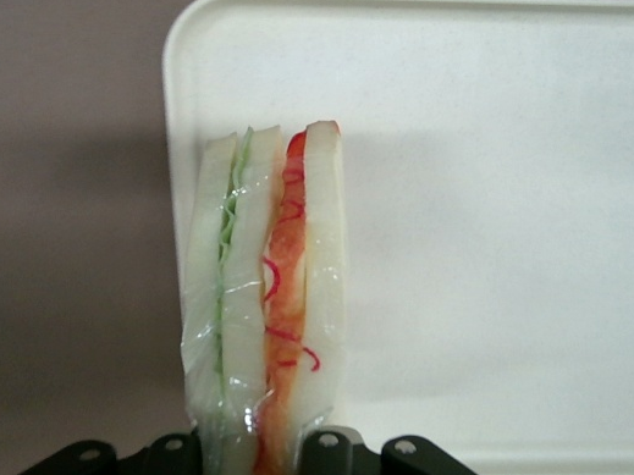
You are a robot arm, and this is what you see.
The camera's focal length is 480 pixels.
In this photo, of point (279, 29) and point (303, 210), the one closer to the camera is point (303, 210).
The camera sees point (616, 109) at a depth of 9.1 in.
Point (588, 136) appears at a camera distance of 9.2 in.
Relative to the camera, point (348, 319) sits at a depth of 10.4 in.
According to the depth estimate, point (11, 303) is 10.4 in from the camera.
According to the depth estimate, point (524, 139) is 9.2 in from the camera.
